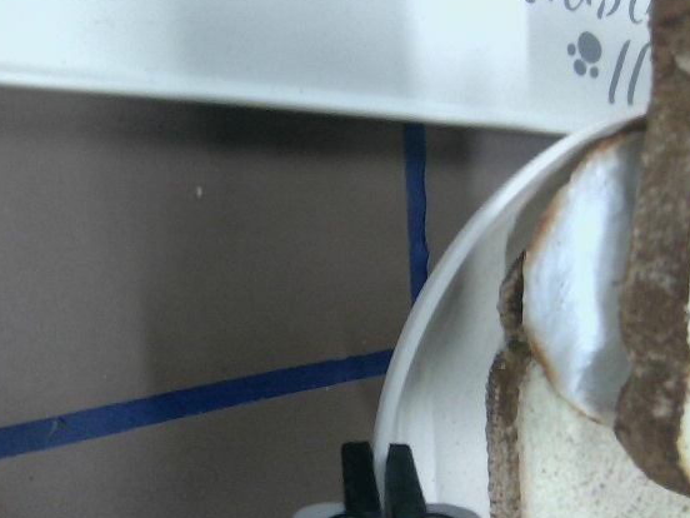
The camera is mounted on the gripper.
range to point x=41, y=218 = 17.7 cm
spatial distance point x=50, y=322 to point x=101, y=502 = 6.3 cm
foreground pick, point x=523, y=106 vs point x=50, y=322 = point x=50, y=322
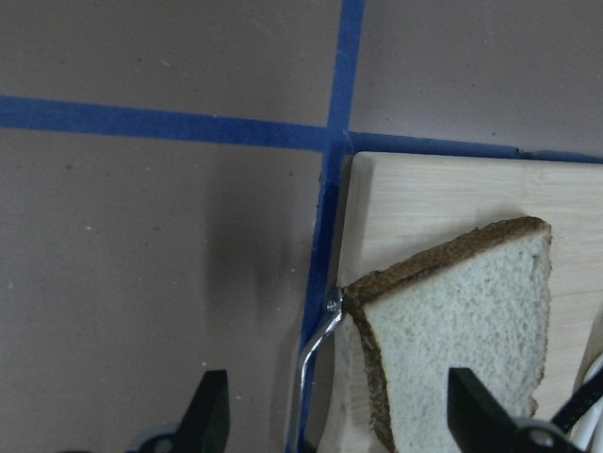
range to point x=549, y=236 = 20.9 cm
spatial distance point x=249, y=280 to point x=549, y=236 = 14.3 cm
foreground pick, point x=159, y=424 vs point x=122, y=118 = point x=122, y=118
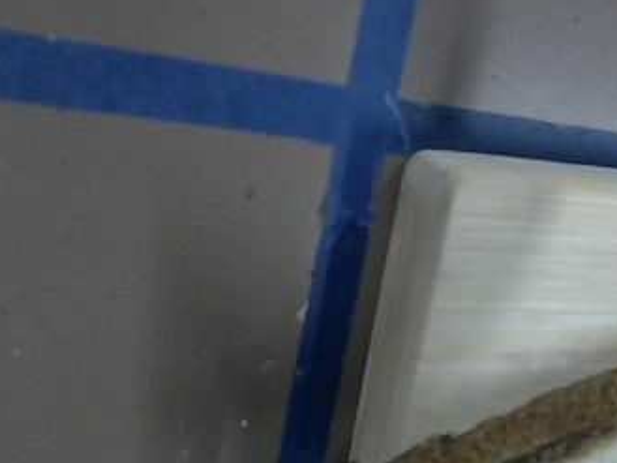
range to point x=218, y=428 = 15.8 cm
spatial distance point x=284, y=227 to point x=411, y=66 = 3.6 cm
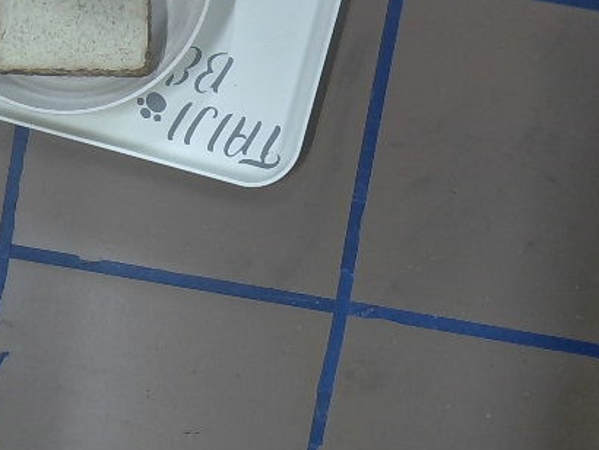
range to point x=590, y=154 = 49.1 cm
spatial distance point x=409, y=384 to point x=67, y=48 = 33.6 cm
